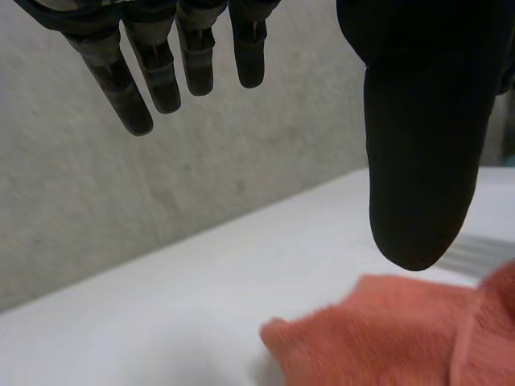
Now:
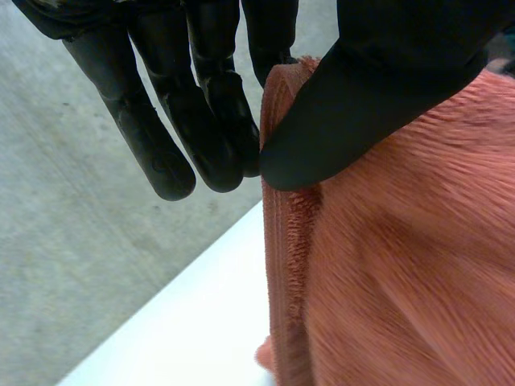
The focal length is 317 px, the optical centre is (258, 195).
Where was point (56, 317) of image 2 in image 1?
[57, 235]
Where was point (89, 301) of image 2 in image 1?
[92, 232]
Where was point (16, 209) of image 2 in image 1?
[57, 118]
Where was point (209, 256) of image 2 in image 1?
[220, 232]
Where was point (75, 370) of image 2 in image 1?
[55, 293]
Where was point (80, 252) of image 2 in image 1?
[100, 182]
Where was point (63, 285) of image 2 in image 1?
[73, 208]
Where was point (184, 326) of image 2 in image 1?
[177, 287]
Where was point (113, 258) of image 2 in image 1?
[129, 200]
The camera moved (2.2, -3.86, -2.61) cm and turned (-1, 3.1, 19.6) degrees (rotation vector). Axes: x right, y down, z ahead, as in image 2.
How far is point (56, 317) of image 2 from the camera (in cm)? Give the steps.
Same point in image 1: (57, 235)
Lens distortion: small
Corrected for the turn = (57, 235) rotated by (1, -3.1, -19.6) degrees = (59, 301)
Parallax in y = 301 - 317 = -16 px
Pixels from centre = 301 - 195 = 106 px
Depth = (focal length × move down - pixels from centre × move ahead) / parallax = (317 × (-3.86) - 106 × (-2.61)) / (-16) = (-1223.62 - (-276.66)) / (-16) = -946.96 / (-16) = 59.2 cm
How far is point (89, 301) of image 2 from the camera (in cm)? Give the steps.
Same point in image 1: (92, 232)
Lens distortion: small
Corrected for the turn = (92, 232) rotated by (1, -3.1, -19.6) degrees = (92, 285)
Parallax in y = 285 - 301 = -16 px
Pixels from centre = 285 - 195 = 90 px
Depth = (focal length × move down - pixels from centre × move ahead) / parallax = (317 × (-3.86) - 90 × (-2.61)) / (-16) = (-1223.62 - (-234.9)) / (-16) = -988.72 / (-16) = 61.8 cm
